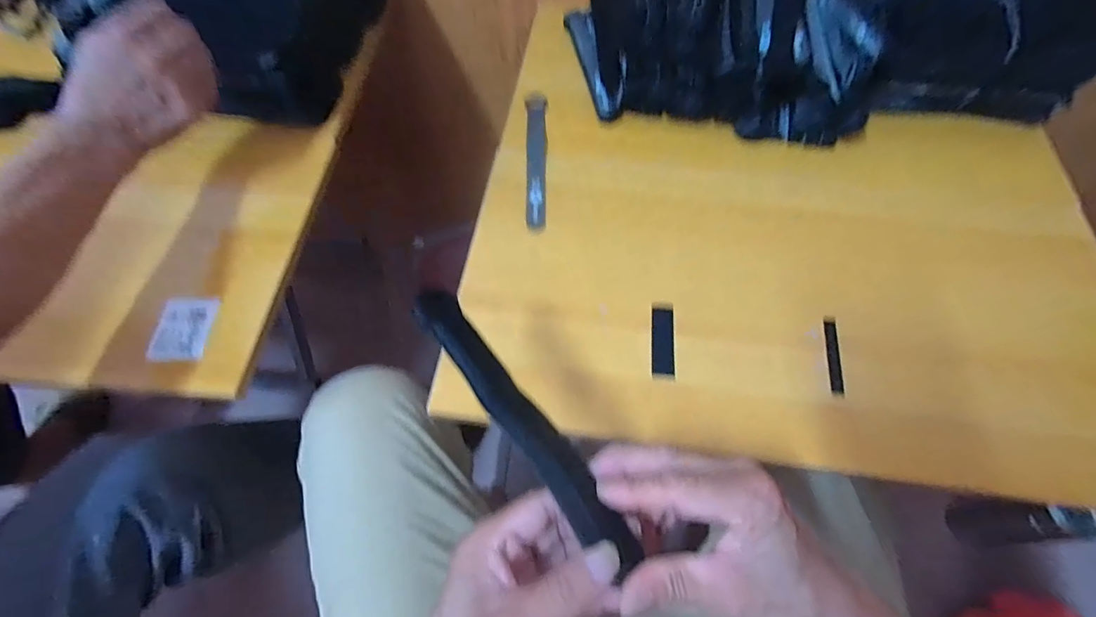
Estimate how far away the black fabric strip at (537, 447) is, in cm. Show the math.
Endpoints: (429, 289), (631, 571)
True size ≈ 19.8 cm
Size in the image = √((631 − 429)² + (571 − 289)²) = 347 px
Focal length ≈ 470 px
Depth = focal length × true size ÷ size in the image = 470 × 19.8 ÷ 347 = 26.8 cm
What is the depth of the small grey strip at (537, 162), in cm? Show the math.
Endpoints: (536, 93), (537, 230)
True size ≈ 15.0 cm
Size in the image = √((537 − 536)² + (230 − 93)²) = 137 px
Depth = focal length × true size ÷ size in the image = 470 × 15.0 ÷ 137 = 51.5 cm
